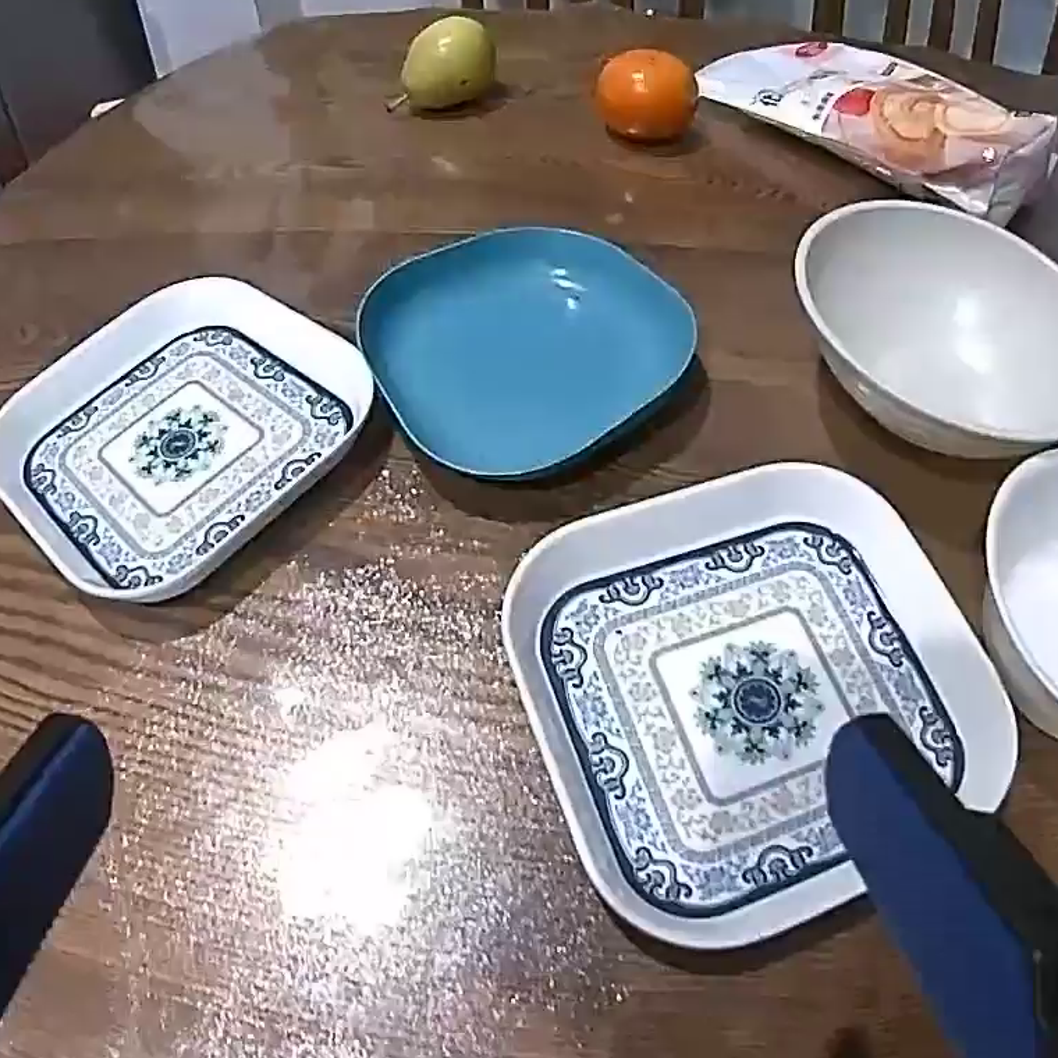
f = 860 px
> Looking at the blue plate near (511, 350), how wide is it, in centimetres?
13.0 cm
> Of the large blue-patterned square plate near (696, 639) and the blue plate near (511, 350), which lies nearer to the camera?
the large blue-patterned square plate
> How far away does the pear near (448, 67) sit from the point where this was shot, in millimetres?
486 mm
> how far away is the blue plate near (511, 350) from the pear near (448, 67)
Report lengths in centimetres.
23.4 cm
